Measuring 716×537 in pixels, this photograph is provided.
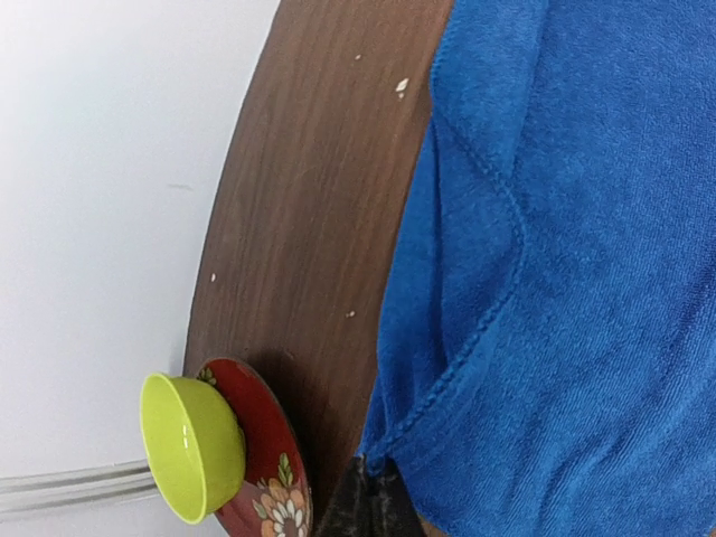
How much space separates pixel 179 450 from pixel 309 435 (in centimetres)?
13.6

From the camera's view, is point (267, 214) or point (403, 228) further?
point (267, 214)

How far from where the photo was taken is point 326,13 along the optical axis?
0.762 ft

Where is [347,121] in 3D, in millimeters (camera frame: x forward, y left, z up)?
(210, 12, 94)

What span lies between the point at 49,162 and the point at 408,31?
26.6 cm

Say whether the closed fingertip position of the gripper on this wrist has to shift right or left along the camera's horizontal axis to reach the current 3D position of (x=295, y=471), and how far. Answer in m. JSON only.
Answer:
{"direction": "left", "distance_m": 0.046}

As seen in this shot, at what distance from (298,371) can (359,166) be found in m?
0.128

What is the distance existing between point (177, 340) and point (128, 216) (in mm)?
132

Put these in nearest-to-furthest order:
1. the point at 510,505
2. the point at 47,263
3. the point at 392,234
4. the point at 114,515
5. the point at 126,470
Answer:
the point at 510,505, the point at 392,234, the point at 47,263, the point at 114,515, the point at 126,470

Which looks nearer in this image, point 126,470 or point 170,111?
point 170,111

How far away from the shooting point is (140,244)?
0.915 feet

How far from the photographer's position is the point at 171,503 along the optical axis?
8.97 inches

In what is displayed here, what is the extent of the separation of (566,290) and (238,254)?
0.227m

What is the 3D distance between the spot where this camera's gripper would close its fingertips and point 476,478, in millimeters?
77

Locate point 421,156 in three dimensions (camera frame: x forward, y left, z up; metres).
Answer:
(0.172, -0.026, 0.059)

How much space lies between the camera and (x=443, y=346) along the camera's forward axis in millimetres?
162

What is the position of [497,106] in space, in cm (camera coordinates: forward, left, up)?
(14.2, -5.5, 7.3)

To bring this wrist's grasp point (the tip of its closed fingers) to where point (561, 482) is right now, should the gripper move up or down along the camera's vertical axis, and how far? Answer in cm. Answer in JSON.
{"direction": "down", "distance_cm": 2.7}

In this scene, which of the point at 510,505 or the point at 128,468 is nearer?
the point at 510,505

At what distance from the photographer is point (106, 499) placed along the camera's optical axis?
0.283m

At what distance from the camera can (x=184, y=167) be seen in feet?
0.933

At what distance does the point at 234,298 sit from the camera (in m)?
0.275

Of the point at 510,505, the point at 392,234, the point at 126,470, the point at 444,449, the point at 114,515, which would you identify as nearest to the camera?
the point at 510,505

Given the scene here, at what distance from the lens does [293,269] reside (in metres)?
0.232

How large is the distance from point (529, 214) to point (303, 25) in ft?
0.774

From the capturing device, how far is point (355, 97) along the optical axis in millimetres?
207

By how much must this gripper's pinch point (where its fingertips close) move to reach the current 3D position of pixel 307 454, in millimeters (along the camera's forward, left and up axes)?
(125, 39, -57)
